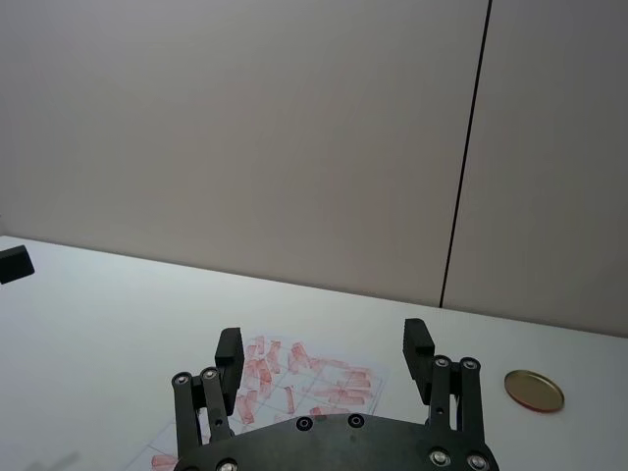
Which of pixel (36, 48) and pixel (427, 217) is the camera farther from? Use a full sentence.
Of pixel (36, 48) and pixel (427, 217), the camera is farther from pixel (36, 48).
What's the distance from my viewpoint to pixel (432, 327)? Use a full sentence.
Measured from the camera, pixel (432, 327) is 58.5 centimeters away.
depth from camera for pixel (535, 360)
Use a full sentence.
The distance from the camera to pixel (535, 360) is 51.9 centimeters.
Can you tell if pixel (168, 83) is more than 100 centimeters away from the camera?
no
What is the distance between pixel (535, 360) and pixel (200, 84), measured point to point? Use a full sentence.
The distance from pixel (535, 360) to pixel (200, 84) is 64.6 centimeters.
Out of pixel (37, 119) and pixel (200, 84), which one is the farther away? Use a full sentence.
Between pixel (37, 119) and pixel (200, 84), the more distant from the lens is pixel (37, 119).
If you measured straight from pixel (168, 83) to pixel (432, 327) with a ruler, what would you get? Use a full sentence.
The Euclidean distance from pixel (168, 83) to pixel (432, 327) measures 57.9 centimeters.
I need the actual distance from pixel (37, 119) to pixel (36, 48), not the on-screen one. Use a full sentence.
The distance of pixel (37, 119) from pixel (36, 48) is about 13.1 centimeters.
